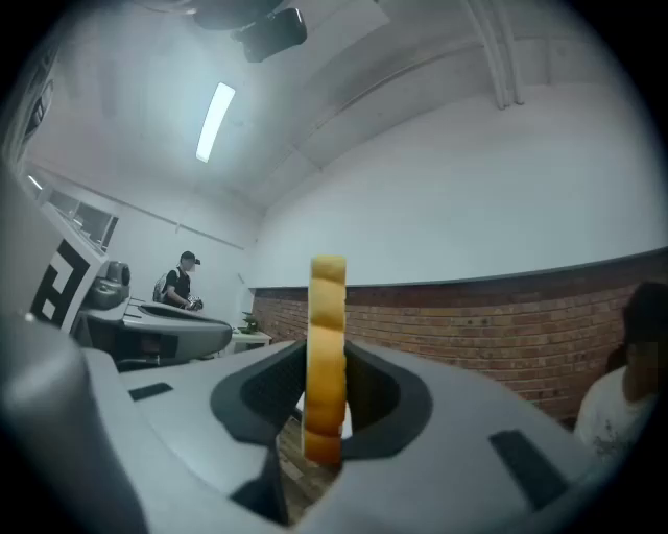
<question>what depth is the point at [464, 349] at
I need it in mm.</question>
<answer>654 millimetres</answer>
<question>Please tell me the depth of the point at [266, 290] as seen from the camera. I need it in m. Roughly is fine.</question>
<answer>2.35 metres</answer>
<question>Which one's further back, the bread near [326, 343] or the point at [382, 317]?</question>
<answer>the point at [382, 317]</answer>
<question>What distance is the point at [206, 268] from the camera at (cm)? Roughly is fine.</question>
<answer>216 centimetres</answer>
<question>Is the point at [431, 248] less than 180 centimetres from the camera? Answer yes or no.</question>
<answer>yes</answer>
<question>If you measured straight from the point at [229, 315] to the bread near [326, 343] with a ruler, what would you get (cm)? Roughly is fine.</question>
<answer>294 centimetres</answer>
